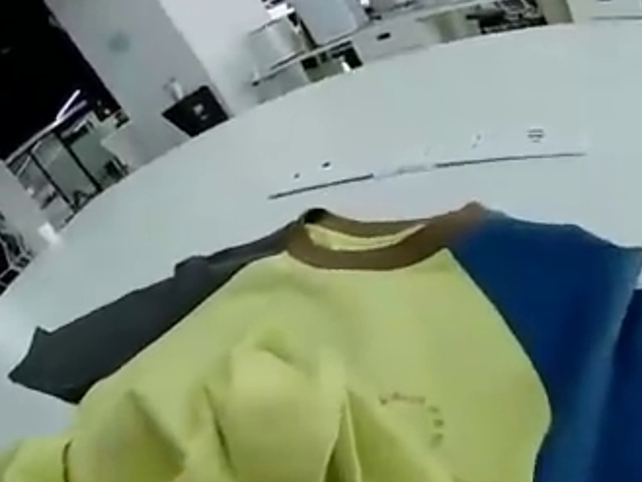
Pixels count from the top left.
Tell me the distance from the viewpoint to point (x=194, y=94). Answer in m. About 2.503 metres.
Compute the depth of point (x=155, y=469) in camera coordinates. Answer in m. Close to 0.118 metres.
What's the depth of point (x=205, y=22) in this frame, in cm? Maybe 256.1 centimetres.
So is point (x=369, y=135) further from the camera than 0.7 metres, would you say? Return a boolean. False
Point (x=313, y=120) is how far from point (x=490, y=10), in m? About 4.046 metres apart.
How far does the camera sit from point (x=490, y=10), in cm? Close to 351.1 centimetres.
